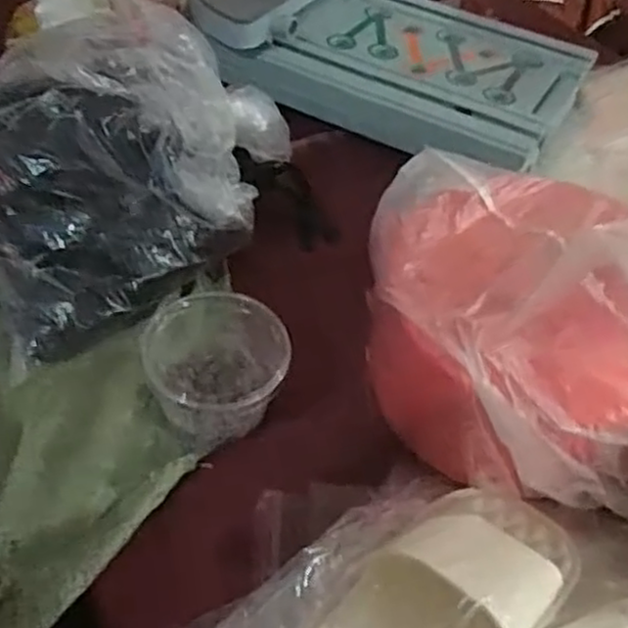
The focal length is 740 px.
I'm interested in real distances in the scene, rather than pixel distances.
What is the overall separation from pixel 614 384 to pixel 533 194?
0.714 feet

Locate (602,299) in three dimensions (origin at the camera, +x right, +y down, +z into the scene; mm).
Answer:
(195, -10, 505)

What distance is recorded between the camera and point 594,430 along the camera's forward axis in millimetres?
514

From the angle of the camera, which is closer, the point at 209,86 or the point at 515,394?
the point at 515,394

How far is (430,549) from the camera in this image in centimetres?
48.7

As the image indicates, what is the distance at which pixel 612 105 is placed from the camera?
93.3 centimetres

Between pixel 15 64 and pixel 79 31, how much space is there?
6.1 centimetres

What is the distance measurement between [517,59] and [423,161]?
356mm

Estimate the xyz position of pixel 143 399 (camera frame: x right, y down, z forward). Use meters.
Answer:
(-0.143, 0.072, 0.613)

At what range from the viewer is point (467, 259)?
0.59 m

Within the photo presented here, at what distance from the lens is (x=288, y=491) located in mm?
583

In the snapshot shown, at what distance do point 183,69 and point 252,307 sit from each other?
213 millimetres

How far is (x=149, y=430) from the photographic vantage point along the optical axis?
23.56 inches

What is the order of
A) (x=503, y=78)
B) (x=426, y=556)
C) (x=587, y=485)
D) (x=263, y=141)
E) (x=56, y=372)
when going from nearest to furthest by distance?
1. (x=426, y=556)
2. (x=587, y=485)
3. (x=56, y=372)
4. (x=263, y=141)
5. (x=503, y=78)

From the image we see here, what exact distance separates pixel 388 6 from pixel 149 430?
0.69 meters

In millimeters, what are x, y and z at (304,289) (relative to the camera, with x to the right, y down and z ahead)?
(-10, -25, 748)

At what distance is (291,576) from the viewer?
51.2cm

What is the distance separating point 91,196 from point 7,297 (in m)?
0.12

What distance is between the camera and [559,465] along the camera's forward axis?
536 mm

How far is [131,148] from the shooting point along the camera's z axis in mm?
643

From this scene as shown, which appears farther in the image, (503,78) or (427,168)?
(503,78)

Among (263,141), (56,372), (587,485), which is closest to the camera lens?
(587,485)

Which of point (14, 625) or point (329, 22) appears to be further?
point (329, 22)
